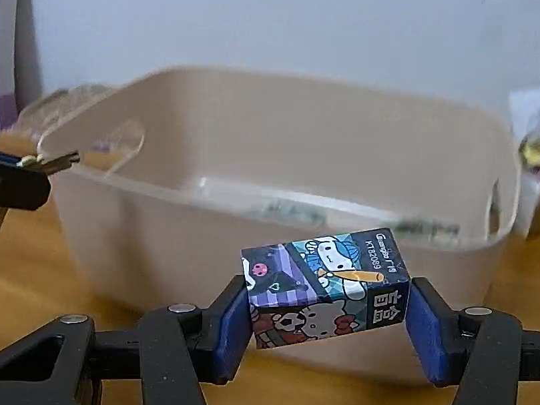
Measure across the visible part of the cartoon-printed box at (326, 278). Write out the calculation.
Real size ≈ 2.9 cm
Edge pixels: (320, 237), (336, 337)
Size in pixels = sqrt((336 - 320)^2 + (337 - 237)^2) = 101 px
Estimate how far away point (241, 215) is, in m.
0.229
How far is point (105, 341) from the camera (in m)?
0.088
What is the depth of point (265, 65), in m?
0.657
